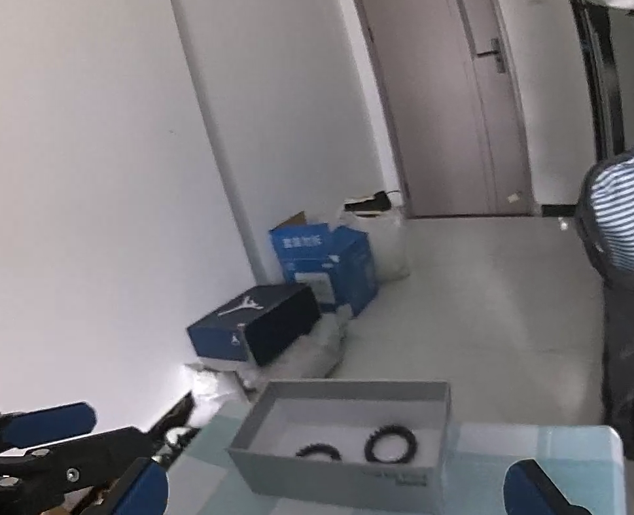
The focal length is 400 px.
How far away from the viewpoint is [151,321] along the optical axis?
1.100m

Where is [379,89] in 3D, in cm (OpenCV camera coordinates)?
(36.5, -105.8, 232.7)

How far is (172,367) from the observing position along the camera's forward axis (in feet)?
3.734

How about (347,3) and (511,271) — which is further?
(347,3)

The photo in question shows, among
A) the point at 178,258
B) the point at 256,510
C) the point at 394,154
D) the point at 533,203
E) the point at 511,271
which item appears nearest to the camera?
the point at 256,510

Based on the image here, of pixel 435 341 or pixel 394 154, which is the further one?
pixel 394 154

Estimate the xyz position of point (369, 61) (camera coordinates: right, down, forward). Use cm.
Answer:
(30.0, -122.5, 226.7)

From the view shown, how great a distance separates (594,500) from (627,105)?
835mm

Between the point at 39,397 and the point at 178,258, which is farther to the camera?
the point at 178,258

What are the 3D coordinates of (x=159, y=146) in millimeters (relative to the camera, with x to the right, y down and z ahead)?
(-482, -360, 1153)

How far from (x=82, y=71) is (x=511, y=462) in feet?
4.175

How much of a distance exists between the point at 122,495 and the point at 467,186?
2512 millimetres

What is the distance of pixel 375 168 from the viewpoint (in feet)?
7.957

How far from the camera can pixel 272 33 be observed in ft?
5.396

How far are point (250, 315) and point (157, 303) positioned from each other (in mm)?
288

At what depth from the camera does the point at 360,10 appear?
217.2cm

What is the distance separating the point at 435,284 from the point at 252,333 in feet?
2.808

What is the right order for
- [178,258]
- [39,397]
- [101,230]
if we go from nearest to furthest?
[39,397] → [101,230] → [178,258]

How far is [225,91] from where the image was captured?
1.411 metres

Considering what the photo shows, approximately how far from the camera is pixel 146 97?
1103 mm

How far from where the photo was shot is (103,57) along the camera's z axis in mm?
969

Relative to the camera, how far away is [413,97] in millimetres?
2284

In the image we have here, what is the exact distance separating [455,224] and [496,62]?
1.016 m
